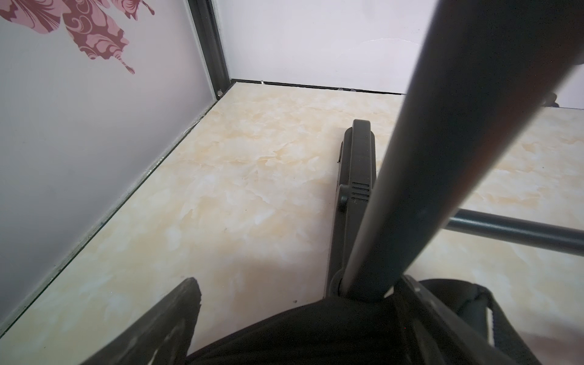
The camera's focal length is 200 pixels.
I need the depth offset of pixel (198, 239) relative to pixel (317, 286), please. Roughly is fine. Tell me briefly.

26 millimetres more distance.

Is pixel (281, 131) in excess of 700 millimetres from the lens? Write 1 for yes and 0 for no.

0

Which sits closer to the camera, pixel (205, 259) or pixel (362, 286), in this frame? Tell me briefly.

Pixel (362, 286), by the look of it.

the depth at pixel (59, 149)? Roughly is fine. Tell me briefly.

About 210 millimetres.

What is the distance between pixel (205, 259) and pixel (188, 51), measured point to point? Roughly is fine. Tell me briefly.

It comes to 343 millimetres.

